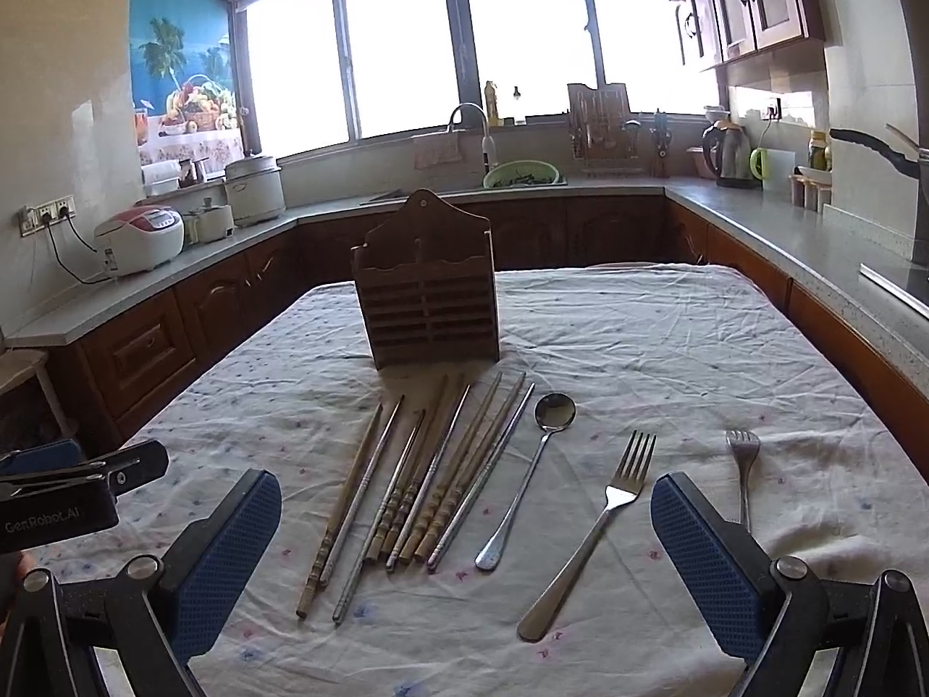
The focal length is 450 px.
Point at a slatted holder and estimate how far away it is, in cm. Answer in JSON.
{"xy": [424, 273], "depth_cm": 44.9}
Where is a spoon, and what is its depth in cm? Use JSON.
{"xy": [553, 410], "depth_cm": 37.4}
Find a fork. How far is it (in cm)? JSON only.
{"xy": [625, 485], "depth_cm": 28.6}
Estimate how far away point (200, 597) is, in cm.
6.4
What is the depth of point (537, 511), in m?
0.280
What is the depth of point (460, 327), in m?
0.474
